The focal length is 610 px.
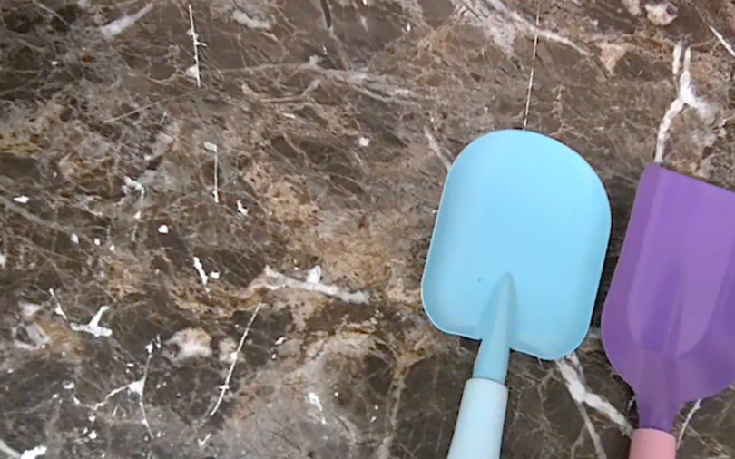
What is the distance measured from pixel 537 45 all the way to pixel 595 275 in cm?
10.9

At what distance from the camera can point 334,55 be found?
0.926 ft

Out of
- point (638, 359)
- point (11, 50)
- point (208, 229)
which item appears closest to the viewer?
point (638, 359)

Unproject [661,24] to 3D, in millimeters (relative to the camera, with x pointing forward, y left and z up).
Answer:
(291, -146, 94)

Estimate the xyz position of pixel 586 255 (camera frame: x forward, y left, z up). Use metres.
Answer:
(0.239, -0.091, -0.010)

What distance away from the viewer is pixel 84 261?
25.4 cm

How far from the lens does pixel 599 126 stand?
0.275 m

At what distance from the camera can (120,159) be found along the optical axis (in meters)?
0.266

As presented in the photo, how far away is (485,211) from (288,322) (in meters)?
0.089

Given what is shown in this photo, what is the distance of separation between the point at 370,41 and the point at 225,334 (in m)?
0.134

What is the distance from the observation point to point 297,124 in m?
0.272

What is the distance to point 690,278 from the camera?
232 mm

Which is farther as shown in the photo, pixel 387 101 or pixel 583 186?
pixel 387 101

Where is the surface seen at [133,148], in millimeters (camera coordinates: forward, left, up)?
(268, 89, 28)

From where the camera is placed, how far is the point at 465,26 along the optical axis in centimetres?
28.8

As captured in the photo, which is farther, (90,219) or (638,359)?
(90,219)

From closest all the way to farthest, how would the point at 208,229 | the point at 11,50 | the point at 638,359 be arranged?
the point at 638,359, the point at 208,229, the point at 11,50

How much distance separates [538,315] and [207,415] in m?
0.133

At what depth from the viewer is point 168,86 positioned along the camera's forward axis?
0.276m

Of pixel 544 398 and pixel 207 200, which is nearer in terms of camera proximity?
pixel 544 398

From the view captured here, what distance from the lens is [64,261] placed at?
254 mm

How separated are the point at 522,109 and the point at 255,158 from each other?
11.8cm
